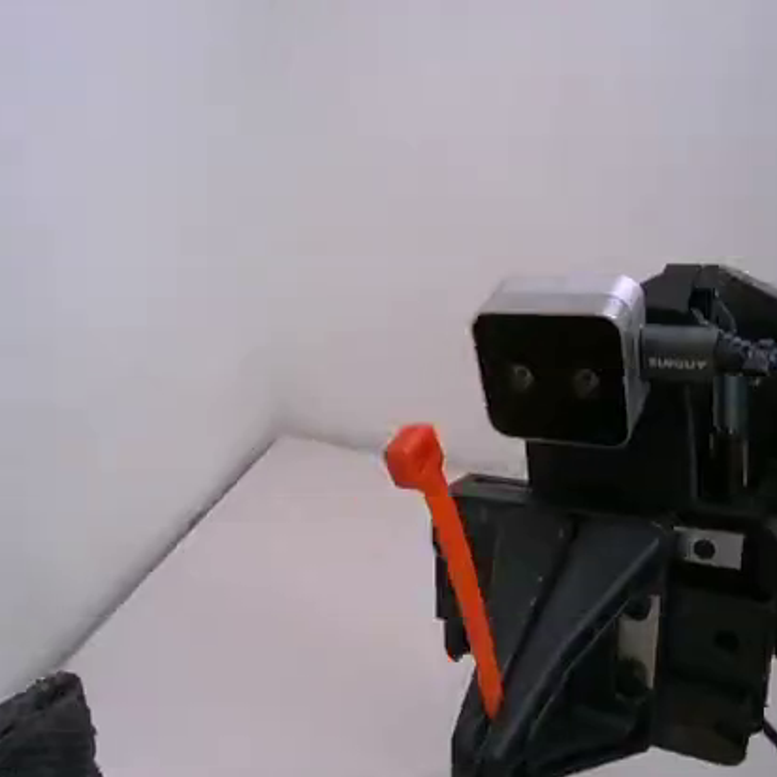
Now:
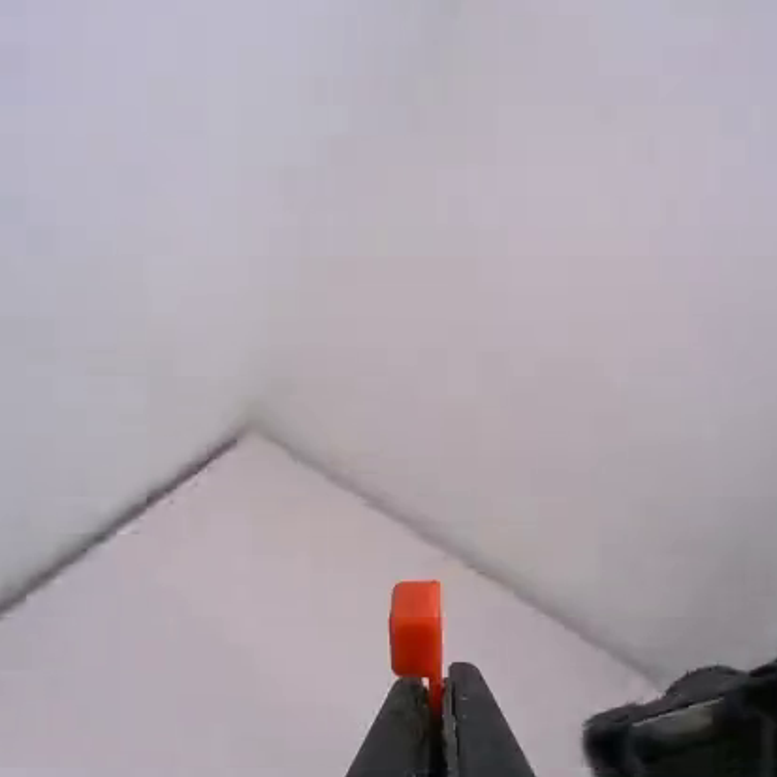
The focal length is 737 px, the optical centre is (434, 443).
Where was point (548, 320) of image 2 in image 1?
[501, 213]
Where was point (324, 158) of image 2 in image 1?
[220, 141]
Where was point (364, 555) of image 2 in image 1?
[415, 504]
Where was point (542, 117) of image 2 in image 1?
[415, 19]
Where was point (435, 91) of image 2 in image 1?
[308, 41]
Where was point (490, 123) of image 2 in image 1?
[369, 48]
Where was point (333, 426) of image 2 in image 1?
[349, 398]
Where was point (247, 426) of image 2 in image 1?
[275, 430]
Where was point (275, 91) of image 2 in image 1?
[126, 84]
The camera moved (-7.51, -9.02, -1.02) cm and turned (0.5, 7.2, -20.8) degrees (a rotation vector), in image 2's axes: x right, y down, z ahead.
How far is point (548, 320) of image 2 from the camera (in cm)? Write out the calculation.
Match in image 1: (501, 213)
Lens distortion: small
Corrected for the turn = (501, 213) rotated by (-0.5, -7.2, 20.8) degrees = (485, 244)
Disparity in y = 244 - 320 = -76 px
Pixels from centre = 244 - 443 = -199 px
Depth = (focal length * move down - pixels from centre * move ahead) / disparity = (737 * (-9.02) - (-199) * (-1.02)) / (-76) = (-6647.74 - 202.98) / (-76) = -6850.72 / (-76) = 90.1 cm
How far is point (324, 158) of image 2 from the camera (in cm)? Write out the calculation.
Match in image 1: (220, 141)
Lens distortion: small
Corrected for the turn = (220, 141) rotated by (-0.5, -7.2, 20.8) degrees = (245, 63)
Disparity in y = 63 - 158 = -95 px
Pixels from centre = 63 - 443 = -380 px
Depth = (focal length * move down - pixels from centre * move ahead) / disparity = (737 * (-9.02) - (-380) * (-1.02)) / (-95) = (-6647.74 - 387.6) / (-95) = -7035.34 / (-95) = 74.1 cm
